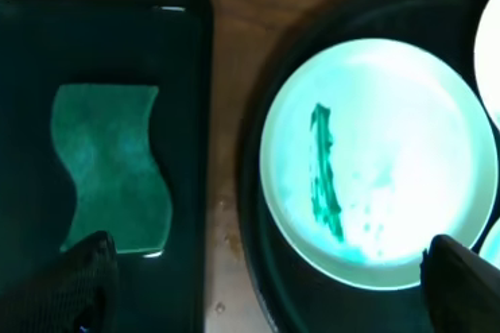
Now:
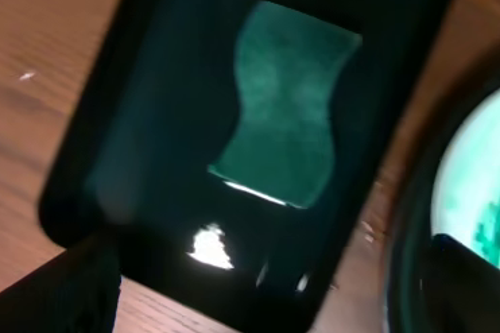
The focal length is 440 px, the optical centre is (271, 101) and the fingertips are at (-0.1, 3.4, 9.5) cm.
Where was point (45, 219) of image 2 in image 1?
out of view
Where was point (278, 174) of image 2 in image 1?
[125, 227]
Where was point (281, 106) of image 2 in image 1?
[107, 168]
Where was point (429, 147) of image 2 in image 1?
[245, 155]
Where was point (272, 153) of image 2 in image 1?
[113, 211]
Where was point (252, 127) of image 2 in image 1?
[88, 197]
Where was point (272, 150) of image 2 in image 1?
[112, 208]
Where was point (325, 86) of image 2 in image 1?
[142, 138]
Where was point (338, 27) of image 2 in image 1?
[134, 85]
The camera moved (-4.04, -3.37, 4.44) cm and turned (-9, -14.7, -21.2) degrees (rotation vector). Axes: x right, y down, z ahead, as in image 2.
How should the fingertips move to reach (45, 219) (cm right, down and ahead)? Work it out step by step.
Match in image 1: out of view, so can't triangulate
Depth by eye ≈ 27.6 cm
Right of the camera ≈ -14.4 cm
Down from the camera ≈ 7.4 cm
From the fingertips = (right, down, depth) - fingertips = (-14.4, 7.4, 27.6) - (-0.1, 3.4, 9.5) = (-14.3, 4.0, 18.1) cm
Between the fingers? no
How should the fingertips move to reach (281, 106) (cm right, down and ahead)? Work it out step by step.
Match in image 1: (107, 168)
Lens distortion: small
Corrected for the turn = (107, 168) rotated by (9, 14.7, 21.2) degrees = (225, 58)
Disparity in x = 225 - 281 = -56 px
Pixels from centre = 225 - 271 = -46 px
Depth = (focal length × move right - pixels from centre × move ahead) / disparity = (440 × (-4.04) - (-46) × 4.44) / (-56) = (-1777.6 - (-204.24)) / (-56) = -1573.36 / (-56) = 28.1 cm
Right of the camera = (x - centre x) × depth / focal length = (281 - 271) × 28.1 / 440 = 0.6 cm
Down from the camera = (y - centre y) × depth / focal length = (106 - 101) × 28.1 / 440 = 0.3 cm
From the fingertips = (right, down, depth) - fingertips = (0.6, 0.3, 28.1) - (-0.1, 3.4, 9.5) = (0.7, -3.1, 18.6) cm
Between the fingers? no
